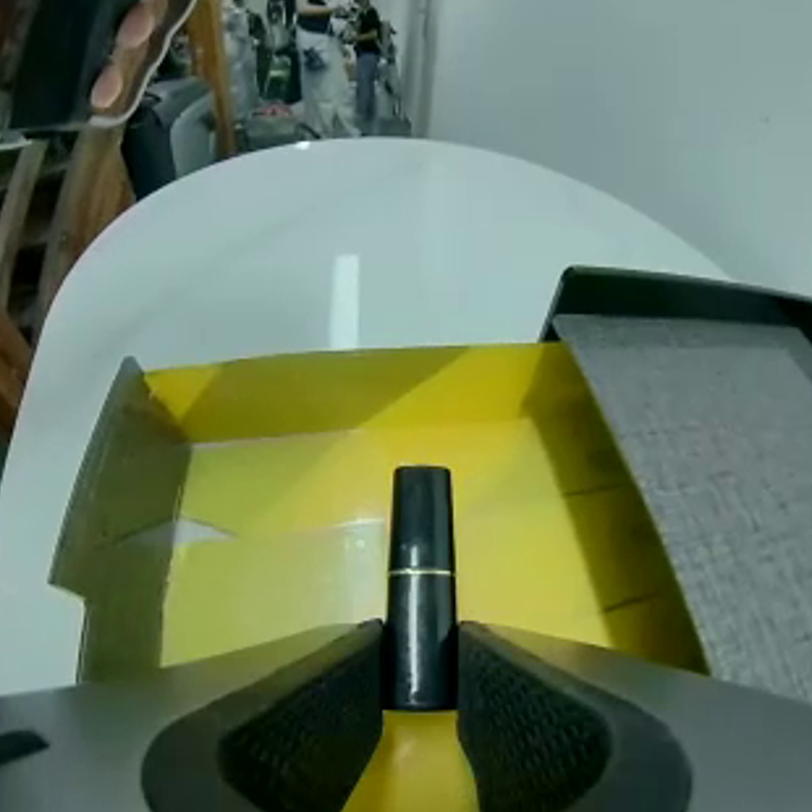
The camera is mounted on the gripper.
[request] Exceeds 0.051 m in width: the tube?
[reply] No.
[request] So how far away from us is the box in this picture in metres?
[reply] 0.154
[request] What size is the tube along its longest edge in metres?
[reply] 0.078
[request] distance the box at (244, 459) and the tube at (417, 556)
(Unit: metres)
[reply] 0.084
